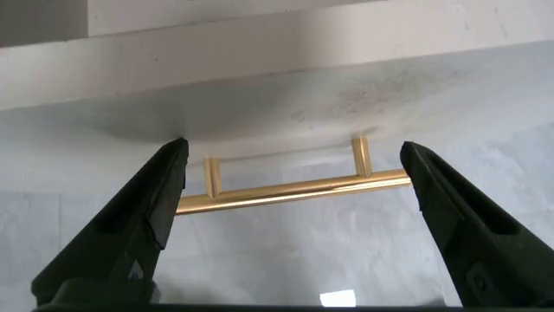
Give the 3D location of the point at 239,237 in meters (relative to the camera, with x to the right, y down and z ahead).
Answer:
(-0.078, 0.175, 0.605)

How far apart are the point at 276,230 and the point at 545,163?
23.64 inches

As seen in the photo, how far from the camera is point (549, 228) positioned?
0.590 meters

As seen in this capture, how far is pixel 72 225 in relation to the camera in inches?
24.99

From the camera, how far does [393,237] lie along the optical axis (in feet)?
1.944

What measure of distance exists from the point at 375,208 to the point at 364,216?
0.091ft

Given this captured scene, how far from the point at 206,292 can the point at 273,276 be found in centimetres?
14.6

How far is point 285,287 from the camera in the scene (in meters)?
0.592

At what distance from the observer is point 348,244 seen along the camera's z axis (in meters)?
0.593

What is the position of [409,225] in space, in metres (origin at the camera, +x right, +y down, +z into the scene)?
(0.283, 0.149, 0.594)

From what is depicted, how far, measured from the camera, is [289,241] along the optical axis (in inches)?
23.57

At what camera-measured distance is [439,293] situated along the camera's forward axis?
1.900 feet

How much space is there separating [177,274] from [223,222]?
15.0 centimetres

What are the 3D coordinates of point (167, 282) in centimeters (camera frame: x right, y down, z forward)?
(-23.4, 27.3, 60.6)

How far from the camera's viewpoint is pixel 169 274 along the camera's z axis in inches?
23.90

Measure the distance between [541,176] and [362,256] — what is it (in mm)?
425

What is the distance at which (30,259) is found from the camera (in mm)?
628

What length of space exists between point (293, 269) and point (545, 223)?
54.0 centimetres
